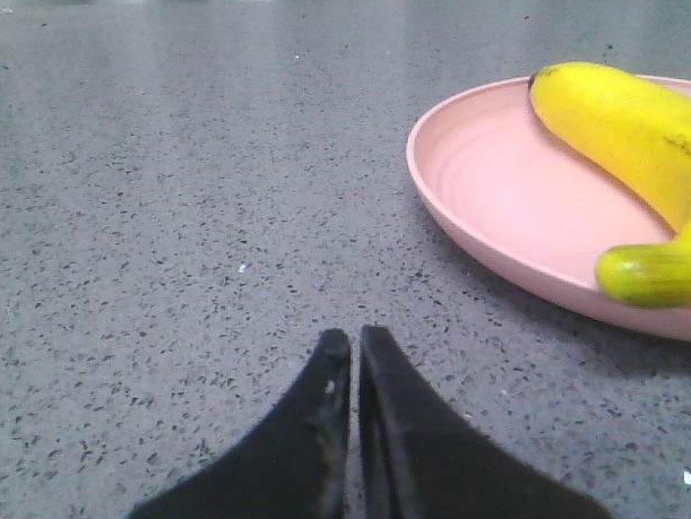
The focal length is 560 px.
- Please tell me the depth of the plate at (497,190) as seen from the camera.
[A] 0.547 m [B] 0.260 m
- B
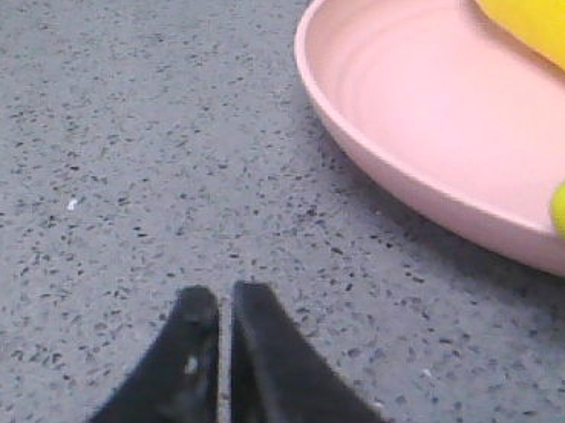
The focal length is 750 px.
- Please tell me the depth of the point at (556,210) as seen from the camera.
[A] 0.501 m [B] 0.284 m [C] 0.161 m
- C
